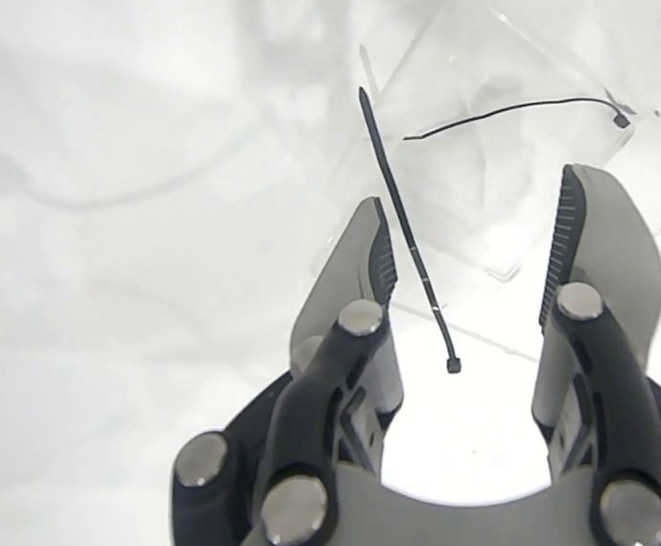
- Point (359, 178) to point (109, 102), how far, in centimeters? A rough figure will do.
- 8 cm
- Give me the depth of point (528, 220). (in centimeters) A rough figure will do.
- 17 cm
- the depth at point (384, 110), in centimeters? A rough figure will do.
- 15 cm
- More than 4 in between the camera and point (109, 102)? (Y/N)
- Y
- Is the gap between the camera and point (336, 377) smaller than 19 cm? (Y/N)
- Y
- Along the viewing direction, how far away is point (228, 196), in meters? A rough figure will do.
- 0.17 m
